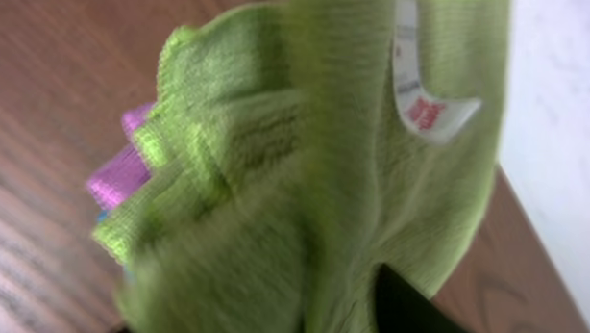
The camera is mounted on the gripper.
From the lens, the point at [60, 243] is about 164 millimetres away.
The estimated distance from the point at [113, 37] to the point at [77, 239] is 113 millimetres.
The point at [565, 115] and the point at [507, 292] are 201 millimetres apart.
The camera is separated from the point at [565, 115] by 272 millimetres.
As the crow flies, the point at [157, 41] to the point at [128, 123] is 70 millimetres.
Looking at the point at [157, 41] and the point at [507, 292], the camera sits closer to the point at [157, 41].
